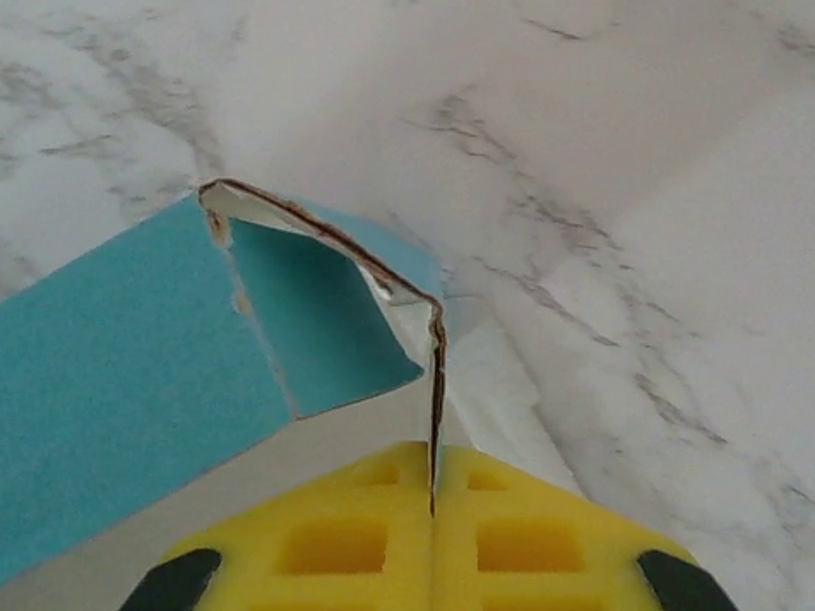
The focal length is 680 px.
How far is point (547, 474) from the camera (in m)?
0.193
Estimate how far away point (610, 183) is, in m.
0.192
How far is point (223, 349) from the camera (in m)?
0.072
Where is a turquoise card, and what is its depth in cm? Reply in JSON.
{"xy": [117, 379], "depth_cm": 7.3}
